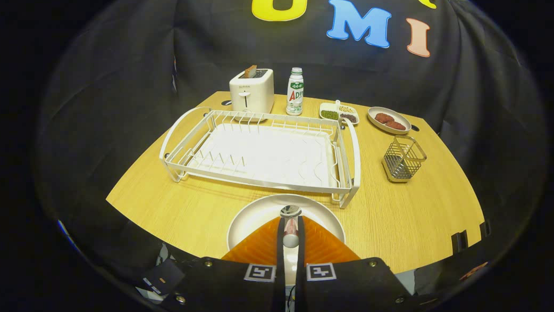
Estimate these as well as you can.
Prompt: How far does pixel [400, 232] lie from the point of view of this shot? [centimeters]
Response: 23.7 centimeters.

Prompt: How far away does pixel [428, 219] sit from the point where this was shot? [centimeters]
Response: Approximately 24.2 centimeters.

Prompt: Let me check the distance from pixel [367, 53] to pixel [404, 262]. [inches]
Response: I'd say 39.4 inches.

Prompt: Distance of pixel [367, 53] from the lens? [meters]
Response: Its depth is about 0.670 meters.

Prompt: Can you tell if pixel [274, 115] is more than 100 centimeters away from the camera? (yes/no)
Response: no

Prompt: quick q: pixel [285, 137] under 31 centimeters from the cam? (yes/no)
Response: no

